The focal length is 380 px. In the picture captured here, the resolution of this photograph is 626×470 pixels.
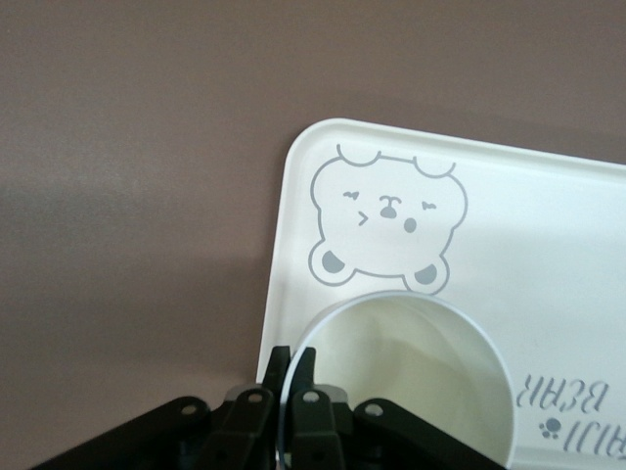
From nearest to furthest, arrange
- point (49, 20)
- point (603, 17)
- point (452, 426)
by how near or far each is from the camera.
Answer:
point (452, 426) → point (49, 20) → point (603, 17)

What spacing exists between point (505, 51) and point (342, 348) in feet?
0.71

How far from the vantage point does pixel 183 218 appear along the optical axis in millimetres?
239

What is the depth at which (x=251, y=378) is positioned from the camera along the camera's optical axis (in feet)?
0.81

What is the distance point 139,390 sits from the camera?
244 mm

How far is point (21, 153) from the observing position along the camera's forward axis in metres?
0.23

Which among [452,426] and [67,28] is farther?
[67,28]

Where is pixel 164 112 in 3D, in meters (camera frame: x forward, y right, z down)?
(0.234, -0.094, -0.079)

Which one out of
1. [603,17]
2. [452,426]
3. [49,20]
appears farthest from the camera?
[603,17]

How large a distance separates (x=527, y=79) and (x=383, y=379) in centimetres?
21.2

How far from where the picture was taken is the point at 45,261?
235mm

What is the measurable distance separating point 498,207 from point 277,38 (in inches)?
7.05

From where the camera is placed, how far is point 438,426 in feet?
0.56

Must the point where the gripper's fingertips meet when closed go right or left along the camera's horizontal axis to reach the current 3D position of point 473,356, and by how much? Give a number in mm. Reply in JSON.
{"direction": "right", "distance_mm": 76}

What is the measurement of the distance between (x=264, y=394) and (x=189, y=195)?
155mm

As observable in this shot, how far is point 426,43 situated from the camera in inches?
9.51

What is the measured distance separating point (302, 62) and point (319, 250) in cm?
11.9

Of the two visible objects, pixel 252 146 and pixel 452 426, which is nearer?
pixel 452 426

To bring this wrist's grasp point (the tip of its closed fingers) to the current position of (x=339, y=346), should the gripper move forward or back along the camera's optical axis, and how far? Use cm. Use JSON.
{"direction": "forward", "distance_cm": 3.4}

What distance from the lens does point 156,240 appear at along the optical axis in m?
0.24

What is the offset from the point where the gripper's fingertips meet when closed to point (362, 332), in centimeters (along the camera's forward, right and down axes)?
(3.3, 3.4, -1.4)

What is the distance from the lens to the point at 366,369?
19.9cm

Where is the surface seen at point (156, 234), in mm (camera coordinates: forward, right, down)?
(238, -101, -3)

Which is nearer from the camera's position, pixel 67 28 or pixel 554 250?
pixel 67 28

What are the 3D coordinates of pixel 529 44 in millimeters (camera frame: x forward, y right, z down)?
(246, 140, -127)

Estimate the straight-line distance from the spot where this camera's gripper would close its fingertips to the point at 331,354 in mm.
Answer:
38

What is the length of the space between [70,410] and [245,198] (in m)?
0.18
